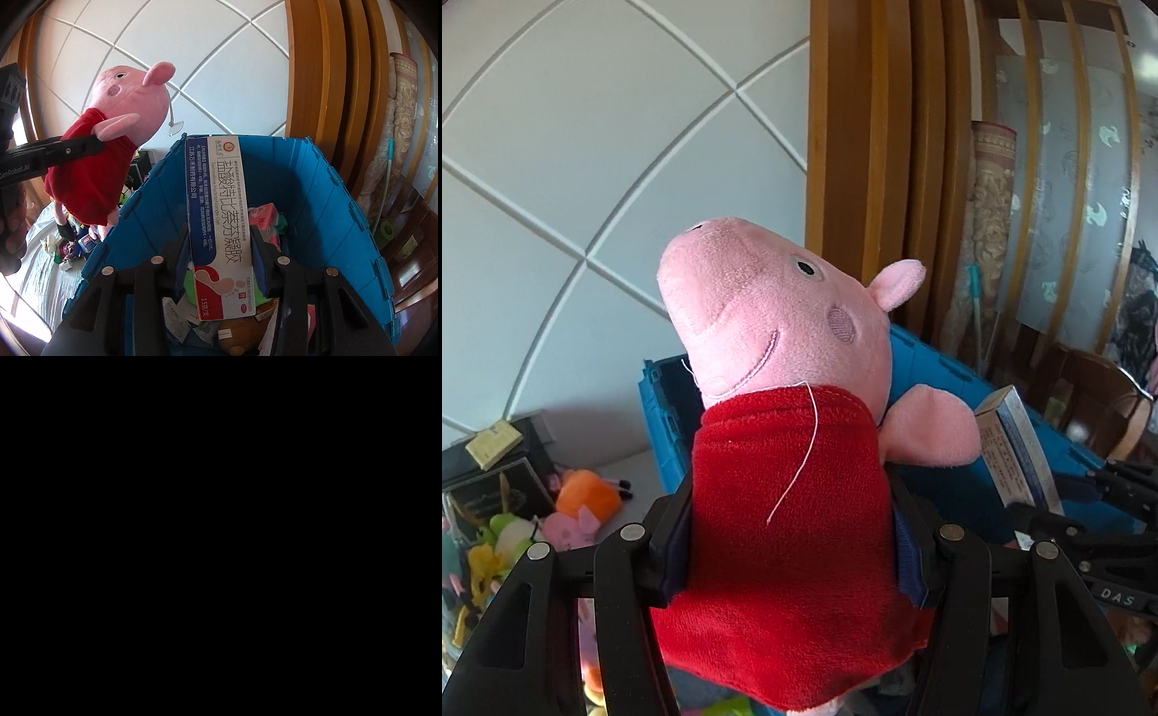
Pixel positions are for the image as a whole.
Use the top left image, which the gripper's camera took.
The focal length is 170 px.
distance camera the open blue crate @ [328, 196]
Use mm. 310 mm
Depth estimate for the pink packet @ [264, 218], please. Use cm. 46.9 cm
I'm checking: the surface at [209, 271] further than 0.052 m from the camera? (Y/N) Y
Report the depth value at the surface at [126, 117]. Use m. 0.120 m
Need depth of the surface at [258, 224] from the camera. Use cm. 46.8 cm
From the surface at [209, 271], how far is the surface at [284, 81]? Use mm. 729 mm
